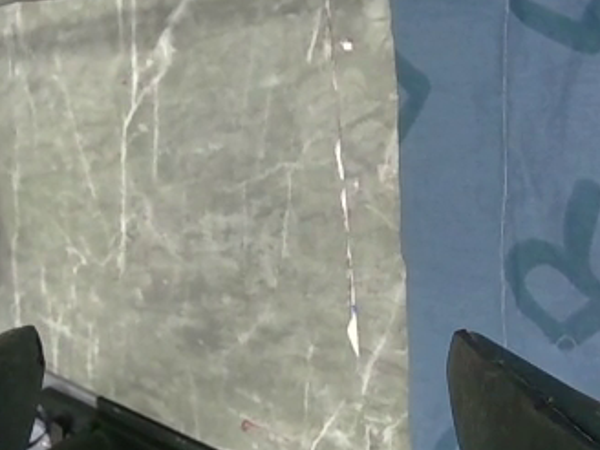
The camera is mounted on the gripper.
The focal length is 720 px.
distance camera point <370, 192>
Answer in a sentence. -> The distance between the lens and point <370, 192> is 32.9 centimeters.
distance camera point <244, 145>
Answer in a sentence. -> The distance between the lens and point <244, 145> is 37.4 centimeters.
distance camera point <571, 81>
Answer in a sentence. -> The distance between the lens and point <571, 81> is 25.3 centimeters.
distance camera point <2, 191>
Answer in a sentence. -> The distance between the lens and point <2, 191> is 56.8 centimeters.
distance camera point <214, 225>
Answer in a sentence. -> The distance between the lens and point <214, 225> is 40.8 centimeters.
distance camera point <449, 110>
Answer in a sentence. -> The distance between the lens and point <449, 110> is 28.8 centimeters.
